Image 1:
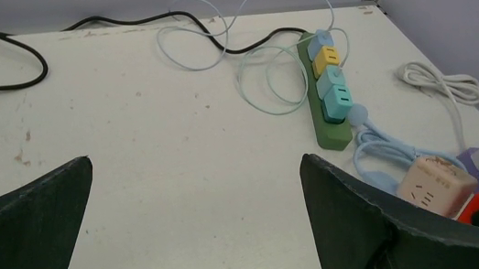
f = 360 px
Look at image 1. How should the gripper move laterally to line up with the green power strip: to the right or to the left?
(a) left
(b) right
b
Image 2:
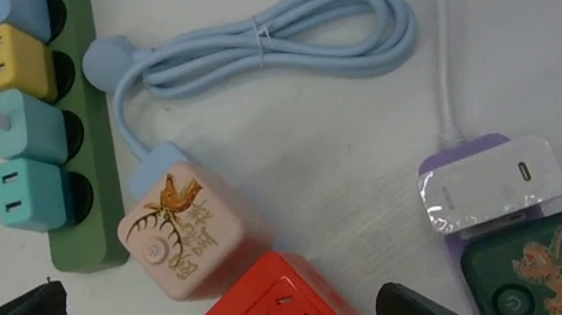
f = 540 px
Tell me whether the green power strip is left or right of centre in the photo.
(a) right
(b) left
b
